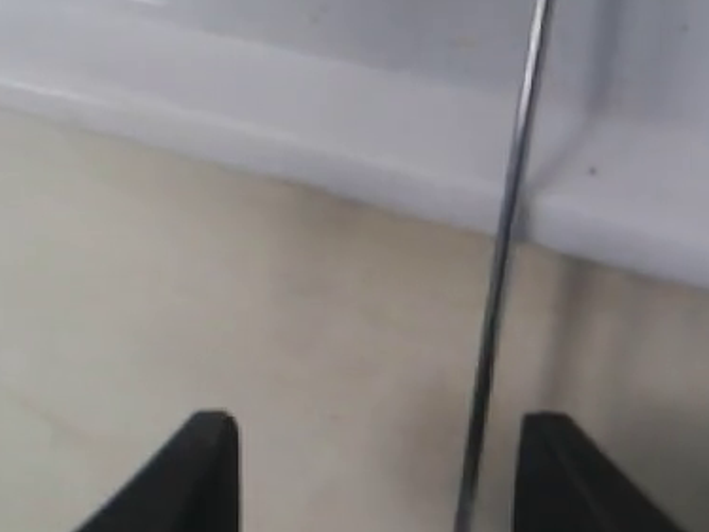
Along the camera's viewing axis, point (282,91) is 5.4 inches out.
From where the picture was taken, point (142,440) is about 6.4 inches away.
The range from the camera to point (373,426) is 5.9 inches.
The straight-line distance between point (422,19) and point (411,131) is 0.6 inches.
